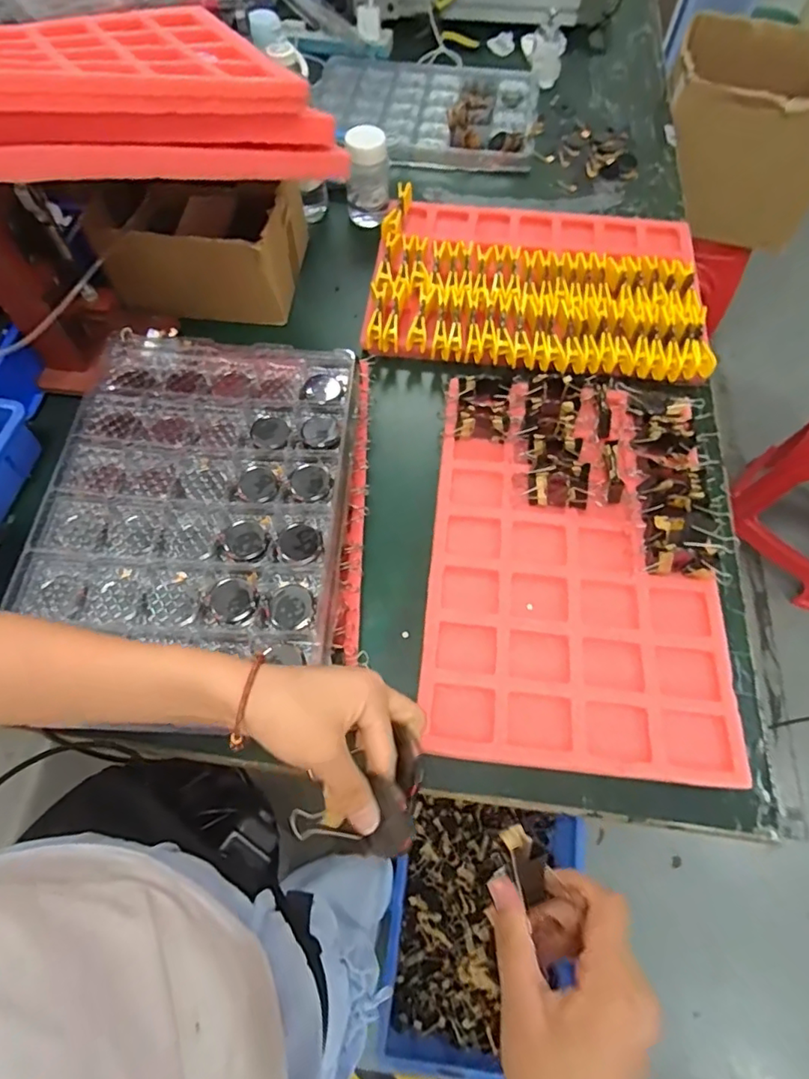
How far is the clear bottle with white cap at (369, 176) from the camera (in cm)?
93.0
